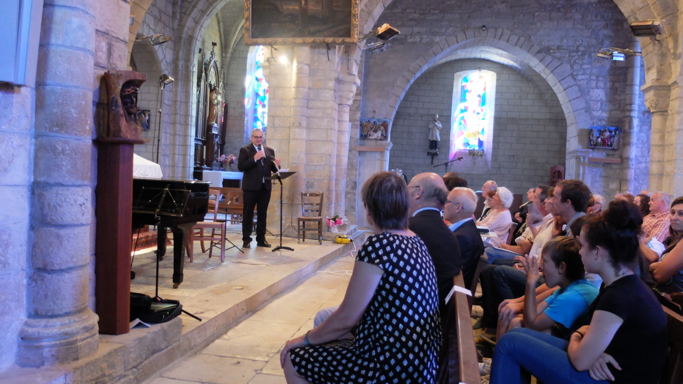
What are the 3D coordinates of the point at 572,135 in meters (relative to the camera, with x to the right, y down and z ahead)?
(5.96, -1.47, 12.75)

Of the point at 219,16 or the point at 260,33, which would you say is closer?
the point at 260,33

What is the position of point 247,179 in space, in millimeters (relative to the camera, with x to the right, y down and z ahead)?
(-1155, -148, 6090)

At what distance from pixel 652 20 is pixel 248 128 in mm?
10512

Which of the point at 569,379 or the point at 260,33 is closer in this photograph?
the point at 569,379

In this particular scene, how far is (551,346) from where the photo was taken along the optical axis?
5.98 feet

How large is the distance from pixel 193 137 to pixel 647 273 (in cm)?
993

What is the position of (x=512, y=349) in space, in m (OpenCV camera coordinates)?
(0.65, 0.60, 1.87)

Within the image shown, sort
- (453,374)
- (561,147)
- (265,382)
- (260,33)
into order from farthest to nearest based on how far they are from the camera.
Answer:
1. (561,147)
2. (260,33)
3. (265,382)
4. (453,374)

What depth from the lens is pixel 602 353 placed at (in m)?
1.66

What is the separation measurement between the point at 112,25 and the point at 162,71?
333 inches

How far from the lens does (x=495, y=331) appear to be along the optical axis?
3430 millimetres

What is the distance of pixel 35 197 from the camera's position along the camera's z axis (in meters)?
2.03

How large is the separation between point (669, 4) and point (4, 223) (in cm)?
828

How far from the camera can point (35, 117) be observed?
2016mm

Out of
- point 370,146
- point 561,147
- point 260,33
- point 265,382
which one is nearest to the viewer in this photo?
point 265,382

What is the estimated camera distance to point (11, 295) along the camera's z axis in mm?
1959

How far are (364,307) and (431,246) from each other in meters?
0.93

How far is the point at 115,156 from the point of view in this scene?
234 cm

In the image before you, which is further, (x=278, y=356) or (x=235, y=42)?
(x=235, y=42)

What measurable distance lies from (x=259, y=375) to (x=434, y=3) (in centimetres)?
1224

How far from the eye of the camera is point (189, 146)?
10.9m

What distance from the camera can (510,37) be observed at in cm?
1283
